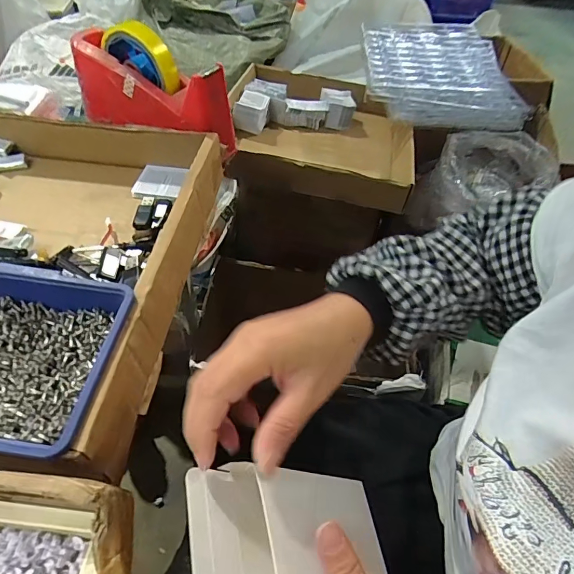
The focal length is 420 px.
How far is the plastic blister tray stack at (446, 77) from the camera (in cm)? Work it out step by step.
Endpoints: (367, 92), (516, 92)
Actual size ≈ 30.5 cm
Apparent size = 516 - 367 = 149 px
Distance = focal length × actual size / apparent size = 420 × 30.5 / 149 = 86.0 cm
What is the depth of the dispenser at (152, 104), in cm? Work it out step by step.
Endpoints: (74, 67), (230, 111)
Actual size ≈ 18.4 cm
Apparent size = √((230 - 74)² + (111 - 67)²) = 162 px
Distance = focal length × actual size / apparent size = 420 × 18.4 / 162 = 47.7 cm
